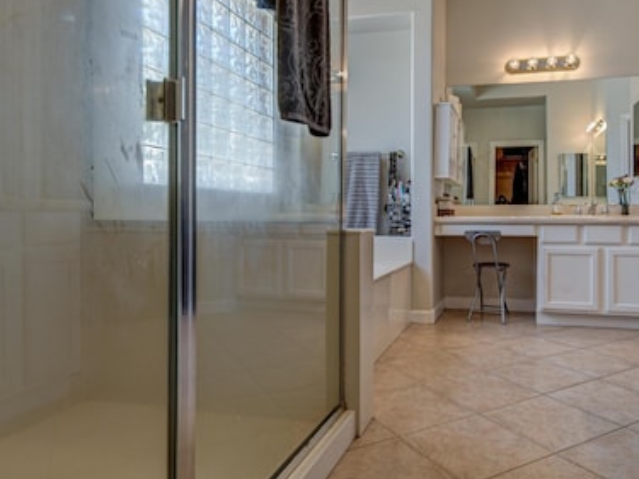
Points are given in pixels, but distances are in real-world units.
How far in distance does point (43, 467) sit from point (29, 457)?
50 millimetres

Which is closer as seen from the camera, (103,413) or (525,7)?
(103,413)

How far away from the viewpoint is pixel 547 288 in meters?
3.40

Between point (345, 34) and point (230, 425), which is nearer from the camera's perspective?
point (230, 425)

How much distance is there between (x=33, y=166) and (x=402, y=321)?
8.60 ft

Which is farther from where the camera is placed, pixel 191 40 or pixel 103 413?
pixel 103 413

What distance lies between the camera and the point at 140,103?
3.55 ft

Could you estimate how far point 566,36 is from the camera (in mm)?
3665

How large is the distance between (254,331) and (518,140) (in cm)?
340

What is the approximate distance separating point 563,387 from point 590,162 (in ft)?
7.69

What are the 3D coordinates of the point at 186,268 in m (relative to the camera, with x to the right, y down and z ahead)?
(-0.28, 0.06, 1.11)

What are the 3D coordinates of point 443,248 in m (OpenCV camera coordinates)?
(1.12, 0.07, 4.10)

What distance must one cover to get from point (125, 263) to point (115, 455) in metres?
0.45

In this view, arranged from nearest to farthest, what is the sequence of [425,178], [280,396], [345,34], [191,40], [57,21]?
1. [191,40]
2. [57,21]
3. [280,396]
4. [345,34]
5. [425,178]

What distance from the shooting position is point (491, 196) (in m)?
4.06

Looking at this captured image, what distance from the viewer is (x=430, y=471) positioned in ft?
5.28

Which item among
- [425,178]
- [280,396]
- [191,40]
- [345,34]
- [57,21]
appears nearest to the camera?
[191,40]

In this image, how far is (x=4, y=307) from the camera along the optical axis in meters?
1.62

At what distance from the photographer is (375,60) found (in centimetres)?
419

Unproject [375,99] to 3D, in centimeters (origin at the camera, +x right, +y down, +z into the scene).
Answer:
(53, -128, 421)

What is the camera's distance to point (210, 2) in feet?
3.94

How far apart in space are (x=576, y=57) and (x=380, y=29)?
68.2 inches

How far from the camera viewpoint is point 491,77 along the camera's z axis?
397 centimetres
